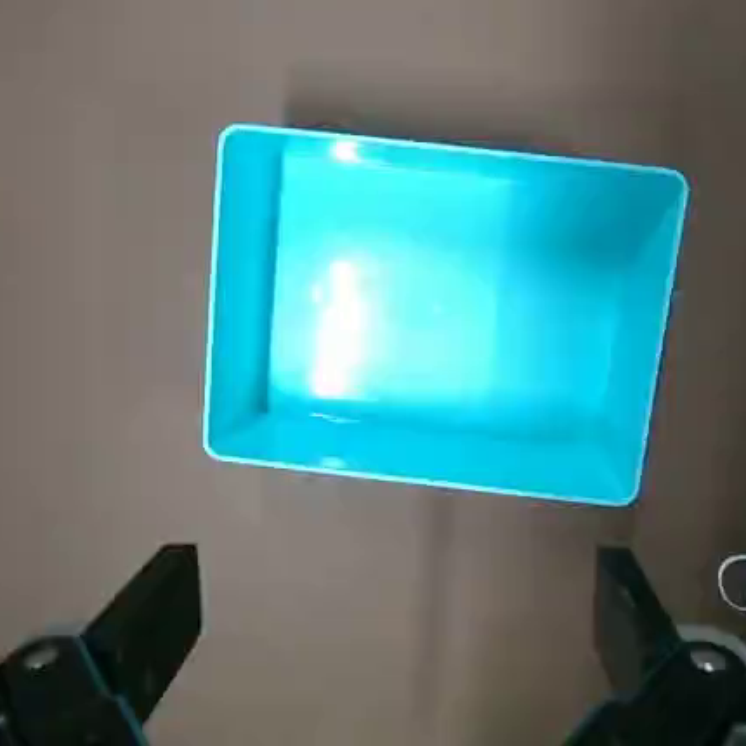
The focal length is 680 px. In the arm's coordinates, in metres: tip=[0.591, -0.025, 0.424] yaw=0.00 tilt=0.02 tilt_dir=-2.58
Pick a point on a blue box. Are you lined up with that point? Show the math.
Blue box: at (439, 313)
Spot straight below the gripper: (443, 330)
Error right in the picture ≈ -0.004 m
Error up in the picture ≈ 0.015 m
Picture right, in the arm's axes = (cos(yaw), sin(yaw)) = (cos(0.00), sin(0.00)) = (1.000, 0.000)
Picture up, in the arm's axes = (-sin(yaw), cos(yaw)) = (0.000, 1.000)
Move = error right × picture right + error up × picture up = -0.004 × (1.000, 0.000) + 0.015 × (0.000, 1.000) = (-0.004, 0.015) m
Goal = tip + move = (0.591, -0.025) + (-0.004, 0.015) = (0.587, -0.010) m
Length of the move = √((-0.004)² + 0.015²) = 0.016 m
Lined up (within 0.02 m)? 0.016 < 0.02, so yes
